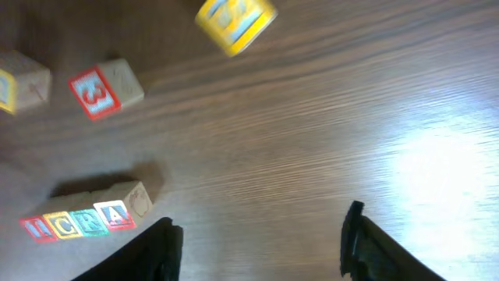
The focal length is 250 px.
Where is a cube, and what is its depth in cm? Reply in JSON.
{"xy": [25, 75], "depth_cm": 18.1}
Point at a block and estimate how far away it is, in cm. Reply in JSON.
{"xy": [106, 89], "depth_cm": 16.6}
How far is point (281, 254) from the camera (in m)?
0.24
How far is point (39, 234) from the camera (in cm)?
24.2
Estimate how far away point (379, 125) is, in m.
0.18
